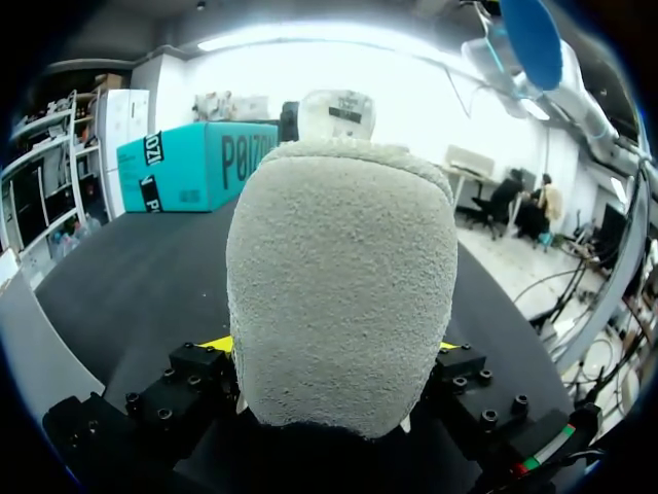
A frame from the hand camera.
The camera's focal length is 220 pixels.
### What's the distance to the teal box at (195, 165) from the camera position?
about 29 cm

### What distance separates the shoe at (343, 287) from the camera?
about 5 cm

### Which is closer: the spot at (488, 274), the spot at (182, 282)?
the spot at (182, 282)

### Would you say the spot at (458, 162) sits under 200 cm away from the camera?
nope

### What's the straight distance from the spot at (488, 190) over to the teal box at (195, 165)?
about 392 cm

